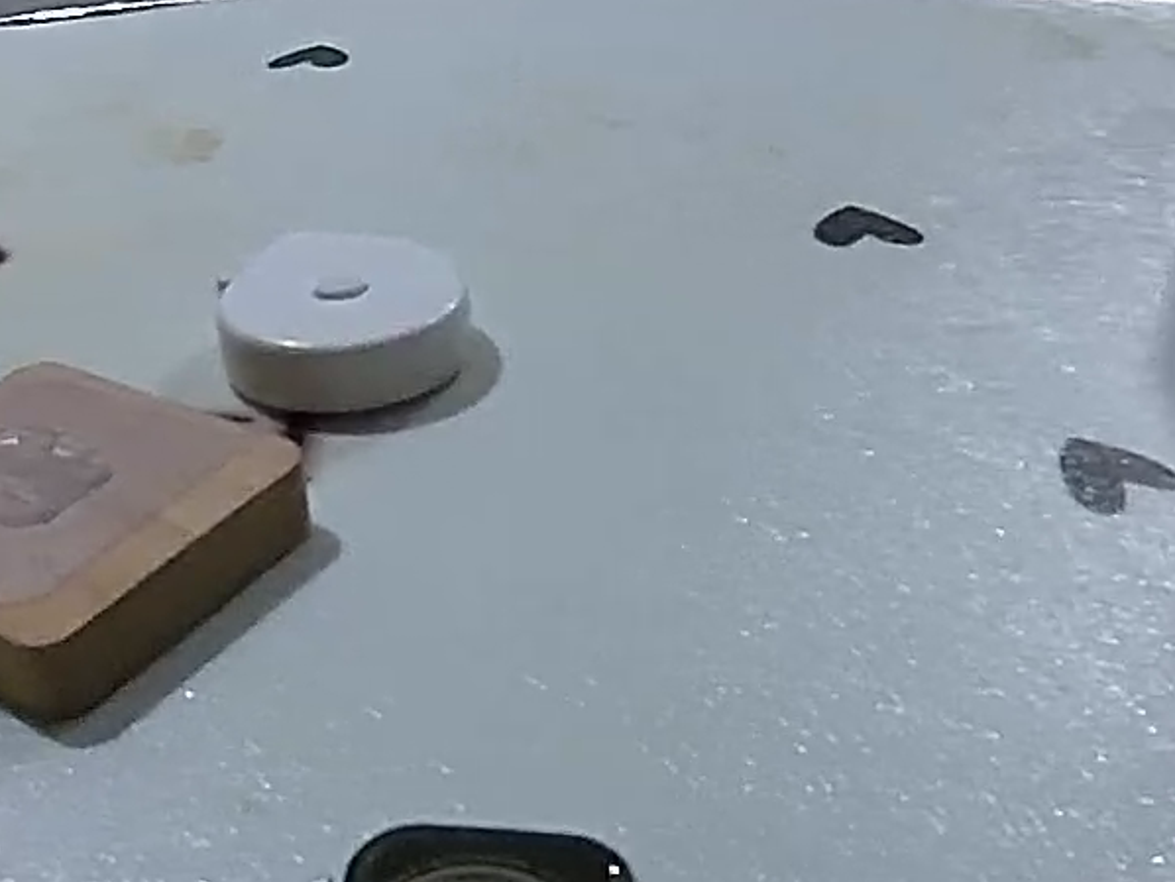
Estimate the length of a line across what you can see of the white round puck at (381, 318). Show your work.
Physical size ≈ 4.9 cm
Endpoints: (217, 331), (472, 312)
Size in the image = √((472 − 217)² + (331 − 312)²) = 256 px
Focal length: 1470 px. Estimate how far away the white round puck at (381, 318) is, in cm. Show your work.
Distance = focal length × physical size ÷ size in the image = 1470 × 4.9 ÷ 256 = 28.1 cm
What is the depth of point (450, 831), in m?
0.174
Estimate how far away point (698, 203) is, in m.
0.350
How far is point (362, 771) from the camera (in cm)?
20.1
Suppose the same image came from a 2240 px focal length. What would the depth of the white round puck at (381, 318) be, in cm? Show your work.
Distance = focal length × physical size ÷ size in the image = 2240 × 4.9 ÷ 256 = 42.9 cm
